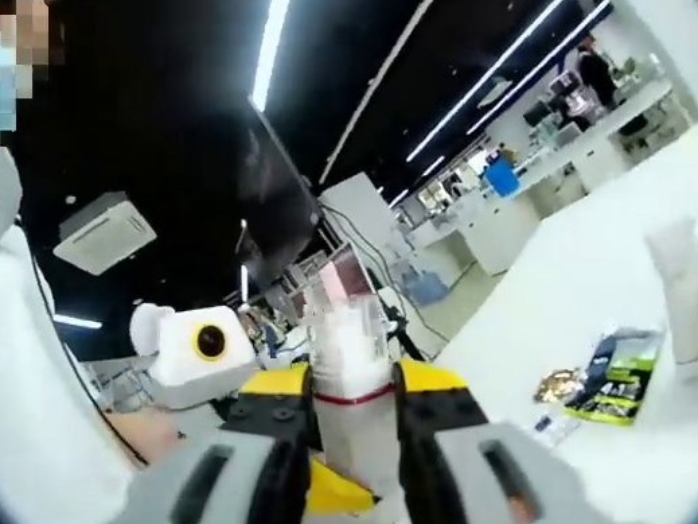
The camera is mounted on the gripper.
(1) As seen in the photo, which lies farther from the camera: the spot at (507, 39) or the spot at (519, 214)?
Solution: spot at (507, 39)
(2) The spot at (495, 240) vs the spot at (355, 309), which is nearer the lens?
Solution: spot at (355, 309)
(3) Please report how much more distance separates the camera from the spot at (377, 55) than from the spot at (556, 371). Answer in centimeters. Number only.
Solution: 209
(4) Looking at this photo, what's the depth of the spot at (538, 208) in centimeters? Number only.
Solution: 249
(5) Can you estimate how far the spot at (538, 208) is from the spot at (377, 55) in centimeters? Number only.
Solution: 239
